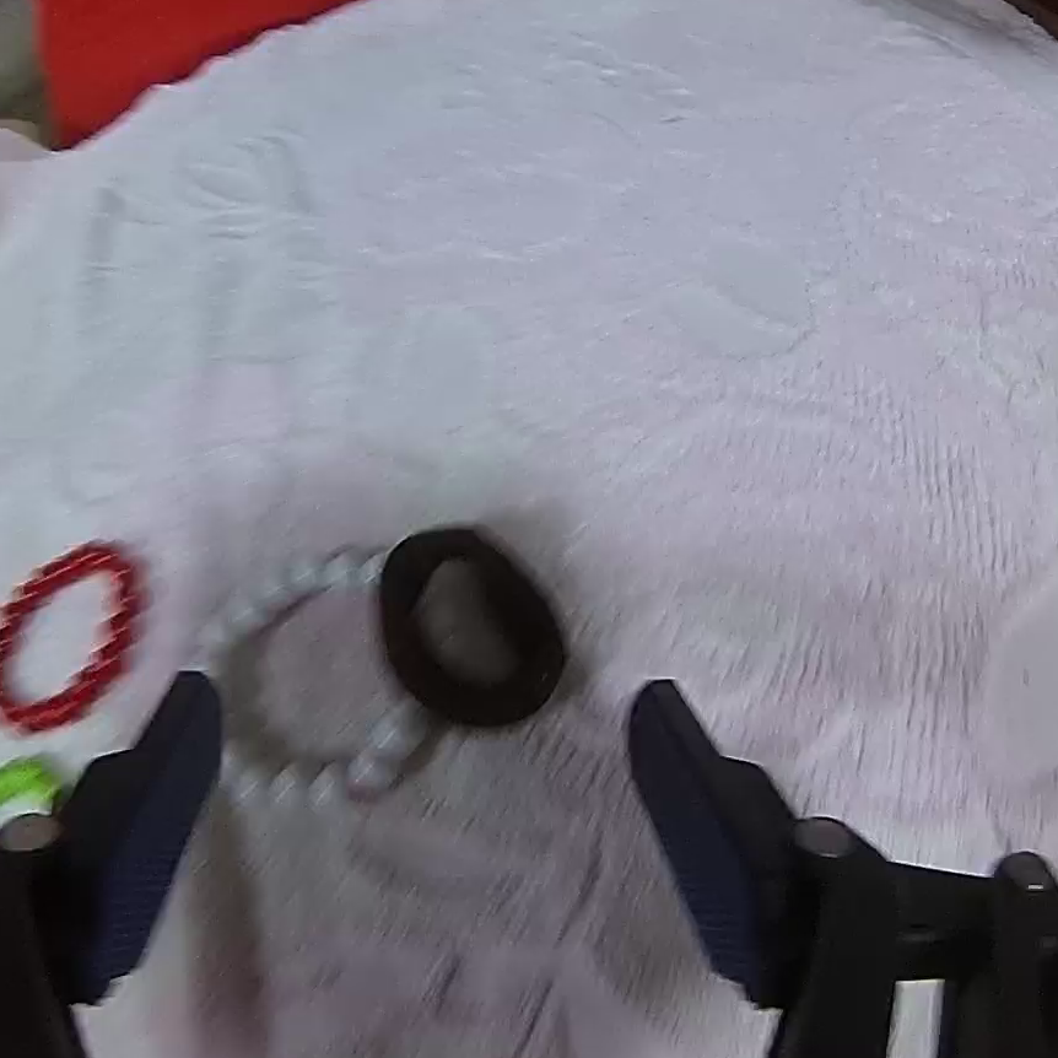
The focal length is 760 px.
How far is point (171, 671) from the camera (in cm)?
18.9
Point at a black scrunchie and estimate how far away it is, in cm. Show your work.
Pixel: (517, 609)
Edge pixels: (418, 533), (513, 723)
Size in the image = sqrt((513 - 418)^2 + (723 - 533)^2) = 212 px
Actual size ≈ 4.8 cm
Distance from the camera = focal length * actual size / size in the image = 760 * 4.8 / 212 = 17.2 cm
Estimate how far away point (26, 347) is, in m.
0.328
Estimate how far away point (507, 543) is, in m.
0.183
